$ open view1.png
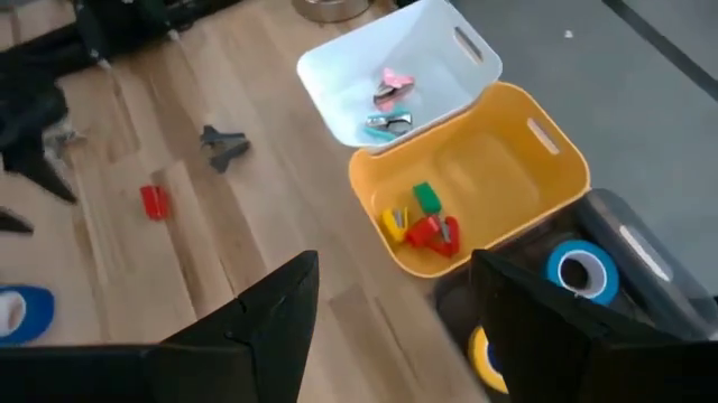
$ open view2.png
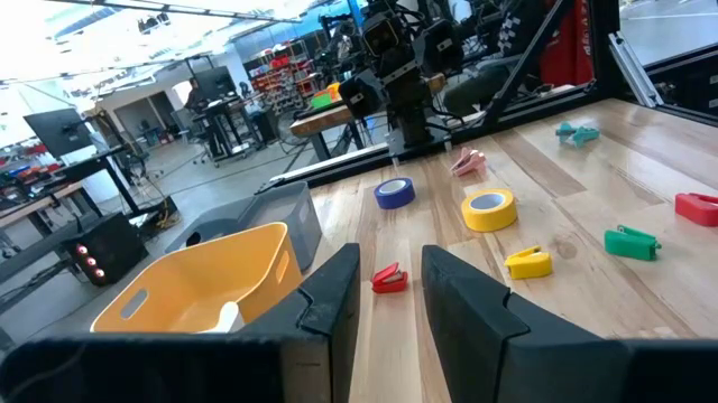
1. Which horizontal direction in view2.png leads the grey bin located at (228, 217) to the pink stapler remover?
Right.
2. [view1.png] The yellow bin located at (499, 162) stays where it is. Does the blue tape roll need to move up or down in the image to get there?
Up.
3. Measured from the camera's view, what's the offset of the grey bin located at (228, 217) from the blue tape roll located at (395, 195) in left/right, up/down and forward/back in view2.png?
29.3 centimetres left, 3.8 centimetres down and 8.9 centimetres forward.
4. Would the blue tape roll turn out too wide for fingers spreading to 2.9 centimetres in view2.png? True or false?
True.
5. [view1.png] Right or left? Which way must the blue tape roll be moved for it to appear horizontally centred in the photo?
Left.
